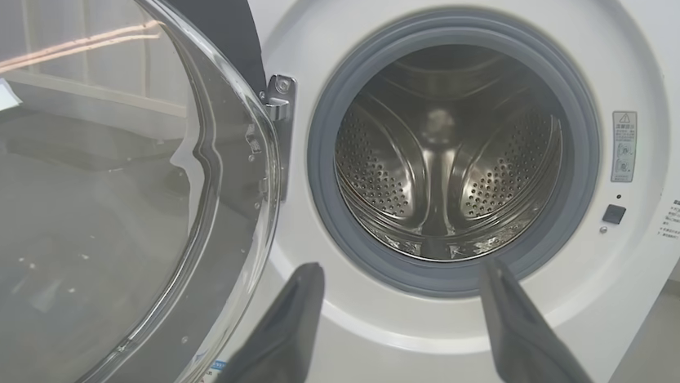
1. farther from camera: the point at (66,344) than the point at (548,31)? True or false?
False
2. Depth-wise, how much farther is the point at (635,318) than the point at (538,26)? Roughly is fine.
Relative to the point at (538,26), the point at (635,318) is further back by 2in.
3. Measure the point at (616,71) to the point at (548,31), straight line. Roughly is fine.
As the crow flies, the point at (616,71) to the point at (548,31) is 3in.
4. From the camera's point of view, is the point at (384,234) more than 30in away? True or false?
False
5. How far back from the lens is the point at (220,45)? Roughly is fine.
The distance from the camera to the point at (220,45) is 13in.
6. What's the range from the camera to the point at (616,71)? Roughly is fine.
The point at (616,71) sits 15in from the camera.
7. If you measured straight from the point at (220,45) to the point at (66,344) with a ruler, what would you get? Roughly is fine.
The straight-line distance between the point at (220,45) and the point at (66,344) is 10in.
